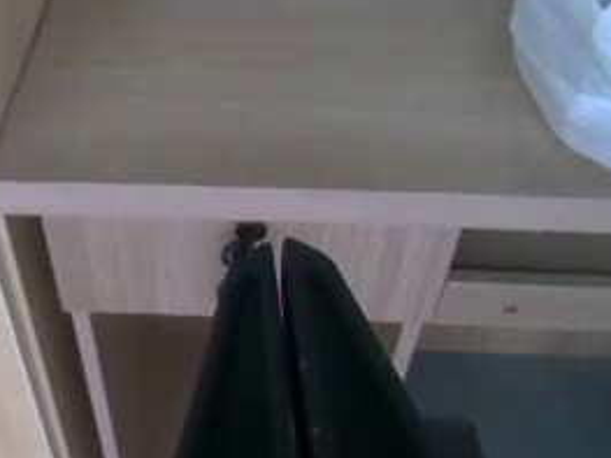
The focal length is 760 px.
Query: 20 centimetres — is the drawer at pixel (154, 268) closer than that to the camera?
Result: no
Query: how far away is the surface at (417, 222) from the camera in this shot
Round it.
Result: about 51 centimetres
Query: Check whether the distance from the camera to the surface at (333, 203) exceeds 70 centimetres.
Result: no
